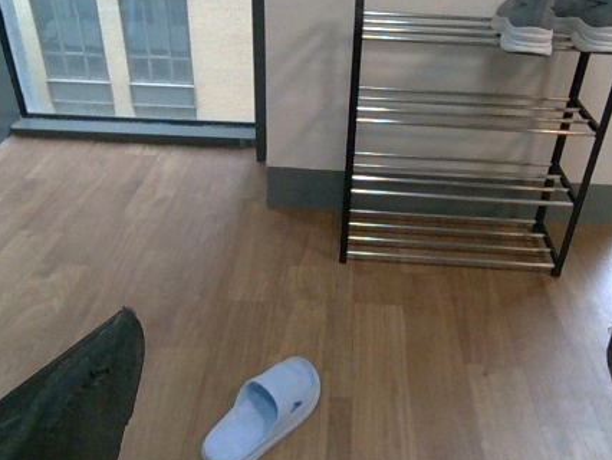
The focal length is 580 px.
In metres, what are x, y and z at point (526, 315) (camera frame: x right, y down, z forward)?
(0.414, 0.160, 1.069)

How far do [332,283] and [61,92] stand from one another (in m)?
1.27

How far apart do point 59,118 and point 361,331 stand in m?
1.35

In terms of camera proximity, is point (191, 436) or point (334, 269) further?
point (334, 269)

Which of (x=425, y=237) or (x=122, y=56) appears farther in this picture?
(x=122, y=56)

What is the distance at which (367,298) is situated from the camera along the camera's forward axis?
111.7cm

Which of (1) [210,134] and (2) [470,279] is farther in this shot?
(1) [210,134]

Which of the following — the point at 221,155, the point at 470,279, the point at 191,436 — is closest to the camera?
the point at 191,436

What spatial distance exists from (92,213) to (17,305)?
1.118 ft

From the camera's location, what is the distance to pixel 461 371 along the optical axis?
96.1 centimetres

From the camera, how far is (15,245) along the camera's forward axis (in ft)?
4.25

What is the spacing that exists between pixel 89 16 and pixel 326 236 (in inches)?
42.61

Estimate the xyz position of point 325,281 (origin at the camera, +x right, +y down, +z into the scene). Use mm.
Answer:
(40, 102, 1166)

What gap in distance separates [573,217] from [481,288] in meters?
0.22

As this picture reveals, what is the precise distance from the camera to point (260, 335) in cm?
104.1

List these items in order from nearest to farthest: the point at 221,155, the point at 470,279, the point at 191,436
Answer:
the point at 191,436
the point at 470,279
the point at 221,155

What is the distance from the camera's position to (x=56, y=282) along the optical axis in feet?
3.86

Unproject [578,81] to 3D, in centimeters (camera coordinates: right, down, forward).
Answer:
(56.6, -30.9, 116.1)

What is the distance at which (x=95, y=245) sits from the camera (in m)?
1.29

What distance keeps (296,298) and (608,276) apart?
0.65 m

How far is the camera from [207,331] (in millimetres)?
1050

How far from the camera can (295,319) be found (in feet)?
3.51

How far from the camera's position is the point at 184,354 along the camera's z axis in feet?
3.29
